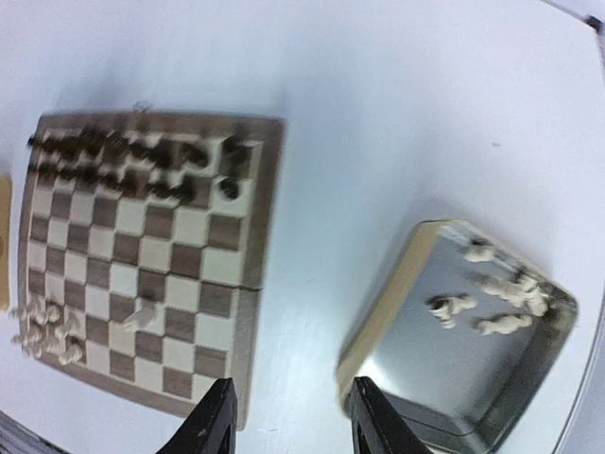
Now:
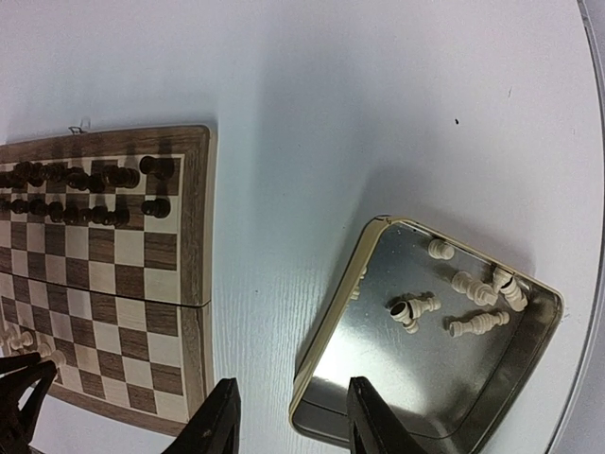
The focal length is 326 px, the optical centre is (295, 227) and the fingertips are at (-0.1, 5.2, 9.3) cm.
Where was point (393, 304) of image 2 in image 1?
[433, 301]
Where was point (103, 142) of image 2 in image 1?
[174, 121]
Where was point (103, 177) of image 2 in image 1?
[171, 154]
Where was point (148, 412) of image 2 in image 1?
[182, 398]
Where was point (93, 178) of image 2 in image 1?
[161, 154]
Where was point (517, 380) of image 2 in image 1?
[532, 384]
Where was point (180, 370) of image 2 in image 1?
[226, 353]
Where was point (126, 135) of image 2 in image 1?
[201, 118]
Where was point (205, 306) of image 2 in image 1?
[260, 291]
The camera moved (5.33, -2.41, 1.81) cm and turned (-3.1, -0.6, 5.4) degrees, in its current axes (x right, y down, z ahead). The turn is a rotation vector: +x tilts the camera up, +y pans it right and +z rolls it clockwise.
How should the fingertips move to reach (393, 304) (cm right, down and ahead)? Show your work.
Same point in image 1: (433, 301)
Lens distortion: too large to triangulate
Depth ~ 26.1 cm
Right of the camera ~ 8.2 cm
Down from the camera ~ 6.5 cm
Offset = (right, down, depth) - fingertips = (8.2, 6.5, 26.1) - (-0.1, 5.2, 9.3) = (8.3, 1.3, 16.8) cm
Between the fingers? no
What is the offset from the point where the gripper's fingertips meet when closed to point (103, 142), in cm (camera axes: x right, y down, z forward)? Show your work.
Same point in image 1: (174, 121)
Lens distortion: too large to triangulate
Depth ~ 24.7 cm
Right of the camera ~ -17.0 cm
Down from the camera ~ -7.5 cm
Offset = (right, down, depth) - fingertips = (-17.0, -7.5, 24.7) - (-0.1, 5.2, 9.3) = (-16.9, -12.7, 15.4) cm
Between the fingers? no
